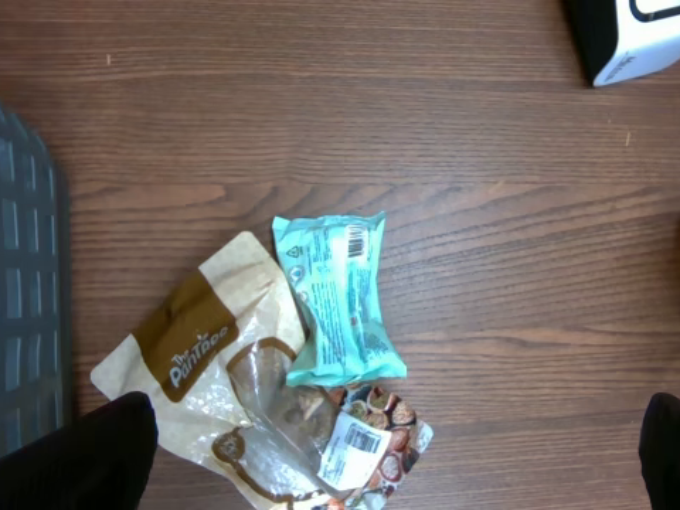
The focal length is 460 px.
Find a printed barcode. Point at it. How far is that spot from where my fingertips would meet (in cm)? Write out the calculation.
Where the fingertips would meet: pixel (387, 419), depth ≈ 9.5 cm
Printed barcode: pixel (363, 441), depth ≈ 31.0 cm
Ahead = object depth - fingertip depth = 31.0 - 9.5 = 21.5 cm
Right of the fingertips ≈ -1.9 cm
Down from the fingertips ≈ 9.1 cm
Total distance = sqrt(ahead^2 + right^2 + down^2) = sqrt(21.5^2 + (-1.9)^2 + 9.1^2) = 23.4 cm
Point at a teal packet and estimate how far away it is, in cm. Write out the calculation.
Location: (327, 247)
Edge pixels: (331, 216), (347, 382)
Size in the image = sqrt((347 - 331)^2 + (382 - 216)^2) = 167 px
Real size ≈ 12.5 cm
Depth = focal length * real size / size in the image = 460 * 12.5 / 167 = 34.4 cm
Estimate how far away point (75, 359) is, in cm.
32.6
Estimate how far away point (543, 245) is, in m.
0.388
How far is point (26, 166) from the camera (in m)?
0.267
